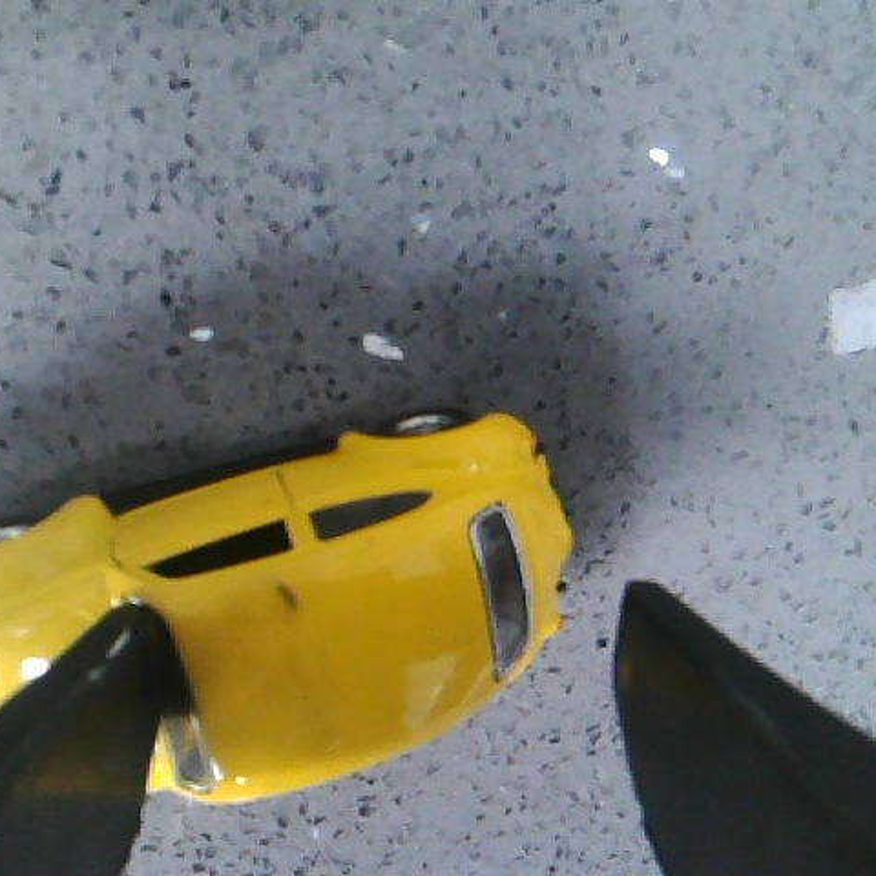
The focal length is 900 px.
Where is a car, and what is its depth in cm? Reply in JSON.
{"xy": [356, 588], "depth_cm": 11.6}
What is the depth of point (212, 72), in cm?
14.1
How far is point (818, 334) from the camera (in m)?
0.177
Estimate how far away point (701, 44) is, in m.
0.160
